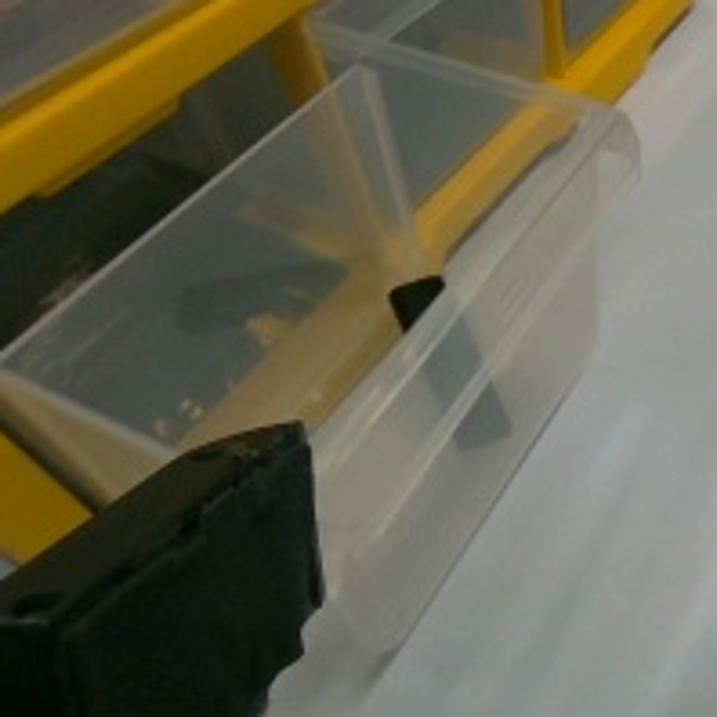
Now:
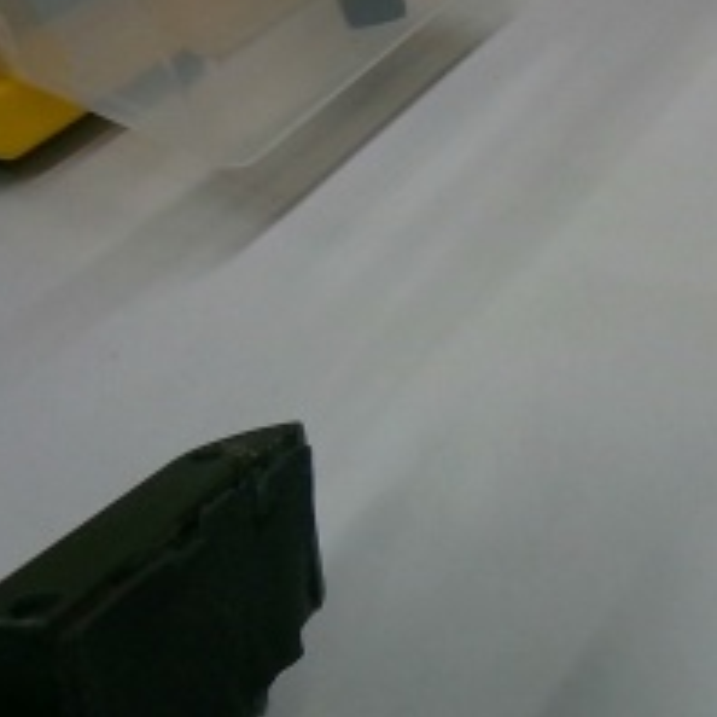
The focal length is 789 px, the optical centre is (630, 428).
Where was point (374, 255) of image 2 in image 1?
[501, 691]
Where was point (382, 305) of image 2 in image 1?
out of view
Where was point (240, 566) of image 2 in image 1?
on the gripper
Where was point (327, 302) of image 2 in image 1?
out of view
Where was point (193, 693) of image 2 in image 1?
on the gripper
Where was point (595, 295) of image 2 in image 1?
out of view
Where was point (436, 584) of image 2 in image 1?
out of view
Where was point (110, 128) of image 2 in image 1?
hidden
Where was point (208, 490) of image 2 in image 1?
on the gripper
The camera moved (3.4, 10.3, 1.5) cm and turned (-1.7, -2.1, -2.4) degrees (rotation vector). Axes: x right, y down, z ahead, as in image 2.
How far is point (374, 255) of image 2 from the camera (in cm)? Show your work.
In image 1: (501, 691)
Lens distortion: small
With the camera's turn undone = (501, 691) rotated by (1.7, 2.1, 2.4) degrees = (521, 659)
Disparity in y = 659 - 255 = 404 px
Pixels from centre = 659 - 428 = 231 px
Depth = (focal length * move down - pixels from centre * move ahead) / disparity = (789 * 10.3 - 231 * 1.5) / 404 = (8126.7 - 346.5) / 404 = 7780.2 / 404 = 19.3 cm
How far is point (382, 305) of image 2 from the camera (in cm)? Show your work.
In image 1: out of view, so can't triangulate
Depth by eye ≈ 18.2 cm
